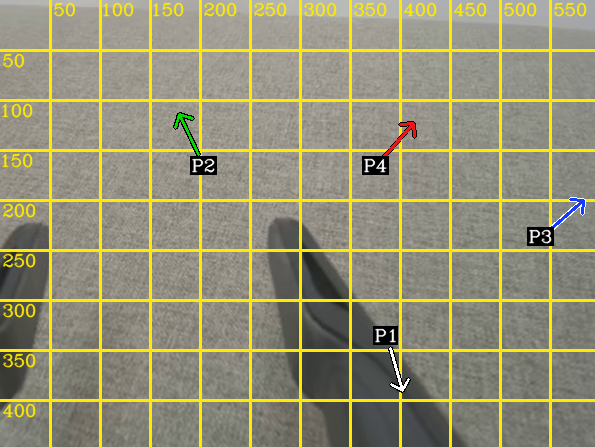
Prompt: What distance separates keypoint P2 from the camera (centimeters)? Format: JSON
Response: {"result_cm": 19.2}

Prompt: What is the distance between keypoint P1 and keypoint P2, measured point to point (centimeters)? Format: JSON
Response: {"result_cm": 14.1}

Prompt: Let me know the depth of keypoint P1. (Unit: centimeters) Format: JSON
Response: {"result_cm": 7.7}

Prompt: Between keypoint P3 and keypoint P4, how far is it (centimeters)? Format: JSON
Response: {"result_cm": 5.5}

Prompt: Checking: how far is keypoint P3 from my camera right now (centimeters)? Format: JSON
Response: {"result_cm": 17.5}

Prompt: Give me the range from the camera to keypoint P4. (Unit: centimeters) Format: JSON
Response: {"result_cm": 20.0}

